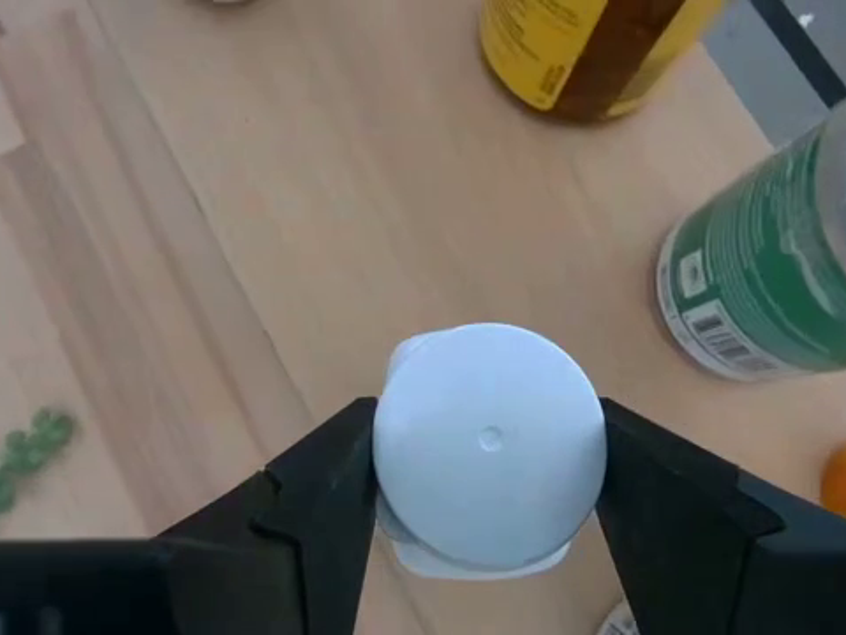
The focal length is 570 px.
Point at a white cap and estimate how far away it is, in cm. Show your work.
Location: (487, 429)
Edge pixels: (480, 324), (499, 570)
Span in pixels = √((499 − 480)² + (570 − 324)²) = 247 px
True span ≈ 4.0 cm
Depth = focal length × true span / span in pixels = 570 × 4.0 / 247 = 9.2 cm
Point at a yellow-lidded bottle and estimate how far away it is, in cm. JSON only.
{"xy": [582, 53], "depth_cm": 16.6}
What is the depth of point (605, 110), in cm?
19.6
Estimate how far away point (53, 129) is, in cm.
24.0
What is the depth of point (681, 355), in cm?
19.7
